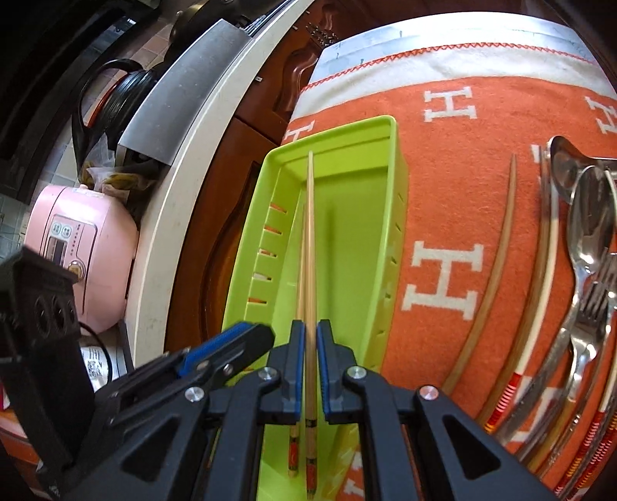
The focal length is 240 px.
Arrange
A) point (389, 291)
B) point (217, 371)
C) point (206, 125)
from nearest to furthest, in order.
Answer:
point (217, 371)
point (389, 291)
point (206, 125)

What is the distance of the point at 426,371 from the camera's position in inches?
4.58

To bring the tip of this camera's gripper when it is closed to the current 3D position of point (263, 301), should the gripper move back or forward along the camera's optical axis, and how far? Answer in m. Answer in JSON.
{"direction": "forward", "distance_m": 0.065}

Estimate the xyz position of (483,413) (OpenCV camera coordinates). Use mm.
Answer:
(98, 83, 85)

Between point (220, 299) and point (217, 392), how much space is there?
0.26 meters

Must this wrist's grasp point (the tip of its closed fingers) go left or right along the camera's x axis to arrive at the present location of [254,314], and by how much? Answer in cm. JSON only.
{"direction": "left", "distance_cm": 4.6}

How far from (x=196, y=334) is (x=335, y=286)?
217mm

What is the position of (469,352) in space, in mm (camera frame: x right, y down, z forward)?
(89, 48, 103)

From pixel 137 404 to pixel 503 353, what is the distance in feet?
0.60

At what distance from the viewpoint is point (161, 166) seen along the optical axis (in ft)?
1.03

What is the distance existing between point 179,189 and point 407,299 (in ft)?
0.83

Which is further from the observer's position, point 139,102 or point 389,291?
point 139,102

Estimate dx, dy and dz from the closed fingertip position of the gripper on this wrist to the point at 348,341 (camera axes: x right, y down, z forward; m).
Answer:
(0.025, 0.015, 0.023)

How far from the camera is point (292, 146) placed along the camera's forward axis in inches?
6.85

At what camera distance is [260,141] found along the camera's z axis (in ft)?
1.08

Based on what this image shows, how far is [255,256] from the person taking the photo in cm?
18.6

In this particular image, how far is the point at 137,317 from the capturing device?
20.5cm

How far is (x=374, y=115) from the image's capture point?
184mm

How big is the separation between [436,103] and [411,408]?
0.710ft

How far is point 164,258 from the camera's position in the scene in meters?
0.23

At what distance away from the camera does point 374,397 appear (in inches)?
2.54

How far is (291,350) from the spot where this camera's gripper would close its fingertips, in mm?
37

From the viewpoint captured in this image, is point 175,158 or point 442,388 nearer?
point 442,388

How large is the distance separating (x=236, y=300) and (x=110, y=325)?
0.956ft

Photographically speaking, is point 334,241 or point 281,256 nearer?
point 334,241

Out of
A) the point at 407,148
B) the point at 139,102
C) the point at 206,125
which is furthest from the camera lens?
the point at 139,102

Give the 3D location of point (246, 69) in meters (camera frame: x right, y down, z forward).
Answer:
(-0.096, -0.300, 0.259)
